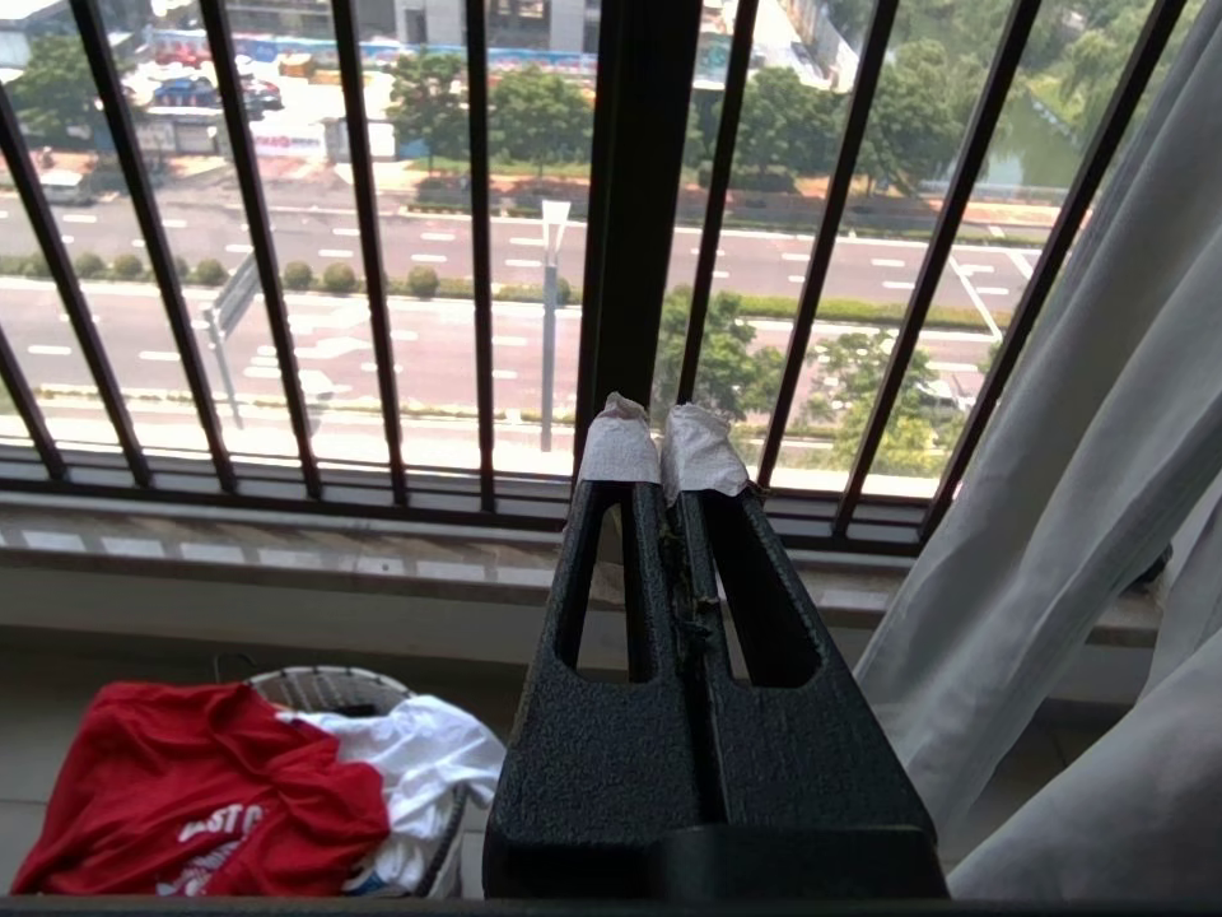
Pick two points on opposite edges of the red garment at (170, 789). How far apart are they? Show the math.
True size ≈ 33.2 cm
Endpoints: (55, 789), (381, 789)
Apparent size = 381 - 55 = 326 px
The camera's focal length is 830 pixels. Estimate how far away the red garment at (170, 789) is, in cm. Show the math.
Depth = focal length × true size / apparent size = 830 × 33.2 / 326 = 84.5 cm
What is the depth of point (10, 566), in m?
1.23
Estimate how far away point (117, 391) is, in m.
1.14
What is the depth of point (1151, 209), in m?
0.49
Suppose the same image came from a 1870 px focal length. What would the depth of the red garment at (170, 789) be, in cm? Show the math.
Depth = focal length × true size / apparent size = 1870 × 33.2 / 326 = 190.4 cm
